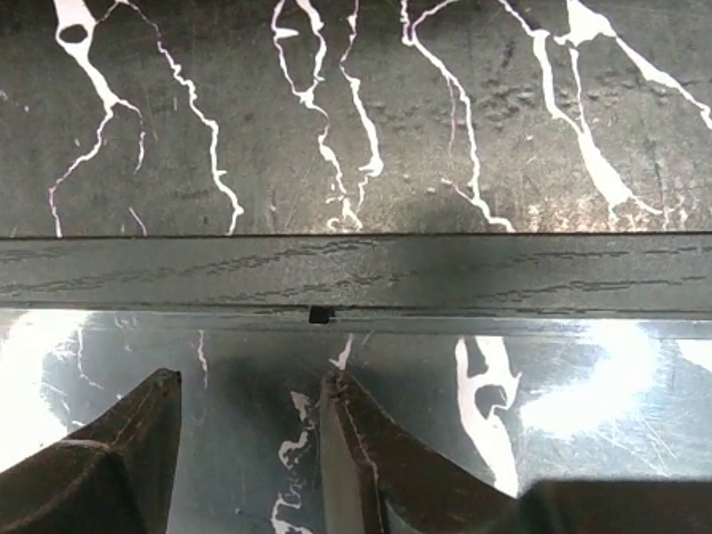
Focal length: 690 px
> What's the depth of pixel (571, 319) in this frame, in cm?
14.7
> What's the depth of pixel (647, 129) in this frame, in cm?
15.0
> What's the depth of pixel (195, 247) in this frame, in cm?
14.8
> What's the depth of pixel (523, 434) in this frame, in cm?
15.2
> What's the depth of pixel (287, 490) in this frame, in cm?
15.8
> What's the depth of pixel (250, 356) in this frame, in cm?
15.9
